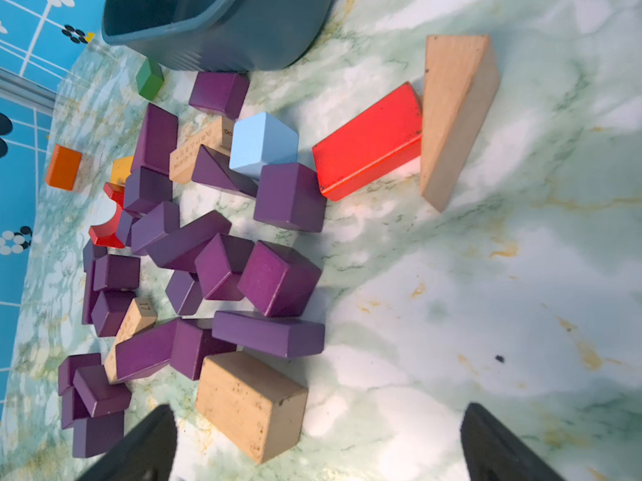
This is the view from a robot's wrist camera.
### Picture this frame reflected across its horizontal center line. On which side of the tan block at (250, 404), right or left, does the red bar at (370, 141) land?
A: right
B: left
A

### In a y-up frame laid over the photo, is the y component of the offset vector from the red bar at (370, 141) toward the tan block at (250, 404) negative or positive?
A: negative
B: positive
A

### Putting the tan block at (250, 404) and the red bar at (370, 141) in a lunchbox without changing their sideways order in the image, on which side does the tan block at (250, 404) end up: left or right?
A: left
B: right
A

